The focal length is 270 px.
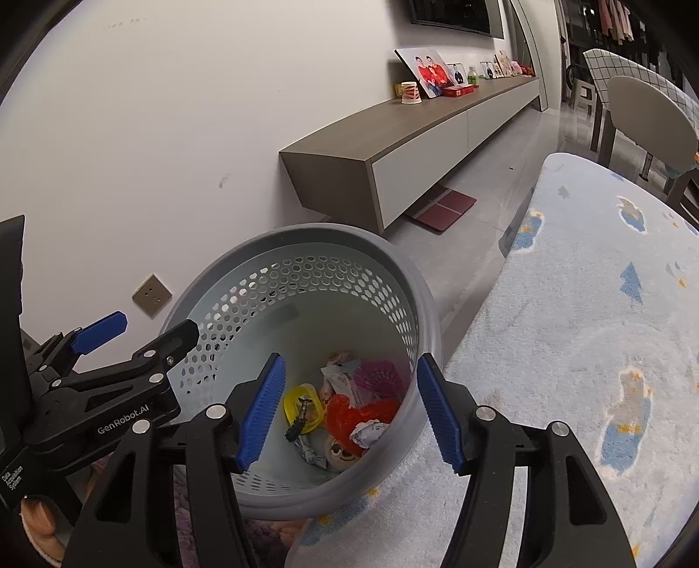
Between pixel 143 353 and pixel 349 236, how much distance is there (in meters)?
0.192

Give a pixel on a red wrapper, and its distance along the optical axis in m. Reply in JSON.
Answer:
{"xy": [350, 415], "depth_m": 0.292}

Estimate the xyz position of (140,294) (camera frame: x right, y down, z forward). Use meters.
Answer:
(-0.533, -0.011, 0.526)

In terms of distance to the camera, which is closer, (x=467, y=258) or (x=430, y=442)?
(x=430, y=442)

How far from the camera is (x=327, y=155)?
556mm

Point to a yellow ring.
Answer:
(304, 406)

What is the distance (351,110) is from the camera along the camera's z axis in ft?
2.442

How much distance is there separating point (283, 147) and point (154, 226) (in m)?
0.409

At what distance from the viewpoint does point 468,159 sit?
45.12 inches

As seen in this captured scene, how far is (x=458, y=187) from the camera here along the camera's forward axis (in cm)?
100.5

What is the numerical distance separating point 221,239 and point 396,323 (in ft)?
1.935

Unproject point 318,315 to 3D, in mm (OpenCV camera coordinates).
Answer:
(-43, 23, 355)

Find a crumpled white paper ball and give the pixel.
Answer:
[366, 433]

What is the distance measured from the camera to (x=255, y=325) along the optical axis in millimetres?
333

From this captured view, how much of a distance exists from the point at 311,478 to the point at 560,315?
351 millimetres

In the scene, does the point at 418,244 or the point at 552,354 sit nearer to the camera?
the point at 552,354

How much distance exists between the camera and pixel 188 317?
25.4 cm

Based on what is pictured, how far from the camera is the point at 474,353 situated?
0.169 metres

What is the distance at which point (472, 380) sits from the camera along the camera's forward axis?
15.8 centimetres

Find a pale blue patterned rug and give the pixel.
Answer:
[590, 350]

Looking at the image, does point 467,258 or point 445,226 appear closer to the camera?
point 467,258

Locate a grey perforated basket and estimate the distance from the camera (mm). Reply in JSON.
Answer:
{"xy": [306, 234], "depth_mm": 267}
